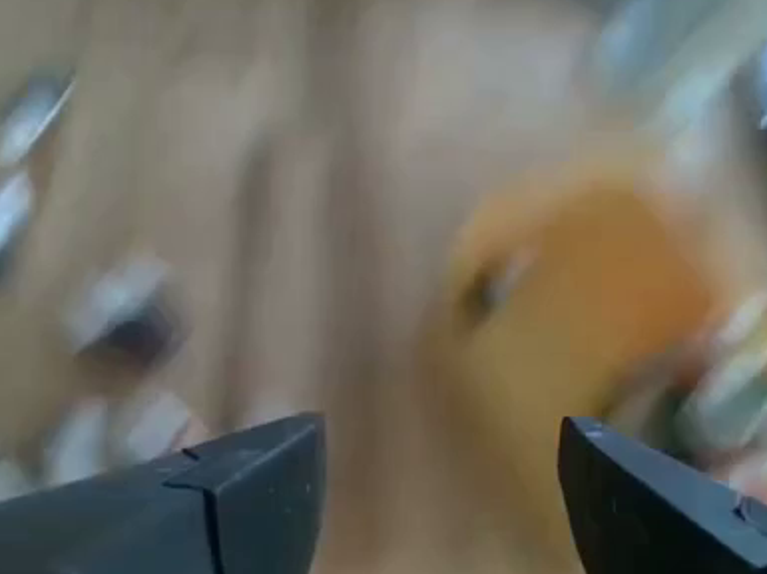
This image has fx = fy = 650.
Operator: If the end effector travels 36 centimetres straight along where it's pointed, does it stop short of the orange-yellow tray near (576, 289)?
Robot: No
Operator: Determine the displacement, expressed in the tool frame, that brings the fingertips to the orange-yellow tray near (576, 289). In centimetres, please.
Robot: Right: 10.0 centimetres; down: 5.7 centimetres; forward: 27.3 centimetres
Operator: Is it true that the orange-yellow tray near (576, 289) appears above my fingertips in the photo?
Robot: Yes
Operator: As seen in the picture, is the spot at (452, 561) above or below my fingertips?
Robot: Below
